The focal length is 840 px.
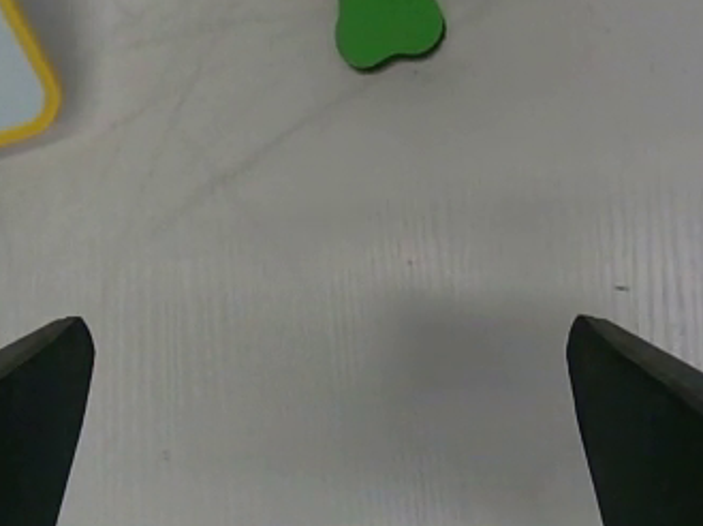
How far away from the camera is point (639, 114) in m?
0.30

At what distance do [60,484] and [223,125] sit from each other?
0.22 meters

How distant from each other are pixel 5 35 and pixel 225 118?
3.45 inches

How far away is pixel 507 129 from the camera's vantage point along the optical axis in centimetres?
31.1

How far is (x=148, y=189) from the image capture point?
0.34 meters

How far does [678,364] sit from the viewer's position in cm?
12.2

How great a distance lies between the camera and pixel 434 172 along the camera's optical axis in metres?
0.32

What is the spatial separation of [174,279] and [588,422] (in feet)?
0.74

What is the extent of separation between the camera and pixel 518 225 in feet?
1.02

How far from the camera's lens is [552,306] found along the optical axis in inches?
12.10

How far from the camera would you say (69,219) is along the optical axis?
1.139 ft

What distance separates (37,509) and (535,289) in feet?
0.71

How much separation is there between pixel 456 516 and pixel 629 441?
0.20 metres

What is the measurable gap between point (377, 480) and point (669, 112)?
17.3 cm

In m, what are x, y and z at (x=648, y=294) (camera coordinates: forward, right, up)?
(0.301, 0.106, -0.011)

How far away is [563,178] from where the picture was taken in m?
0.31

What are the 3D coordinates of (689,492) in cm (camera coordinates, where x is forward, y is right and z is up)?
(10.3, 4.1, -2.8)

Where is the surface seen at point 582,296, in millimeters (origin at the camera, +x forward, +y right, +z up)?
(305, 84, -12)
